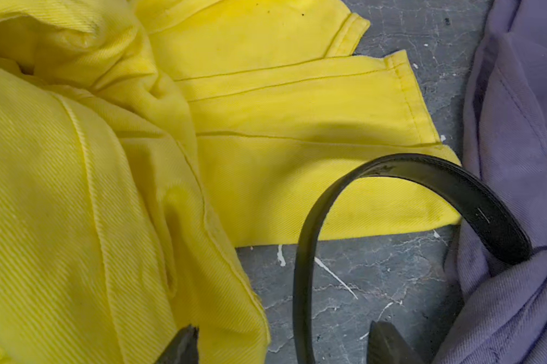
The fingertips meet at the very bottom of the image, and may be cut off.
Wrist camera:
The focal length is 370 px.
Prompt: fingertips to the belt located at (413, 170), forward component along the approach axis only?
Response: roughly 0.154 m

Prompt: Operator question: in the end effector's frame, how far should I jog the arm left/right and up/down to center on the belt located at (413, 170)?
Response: right by 0.088 m and down by 0.039 m

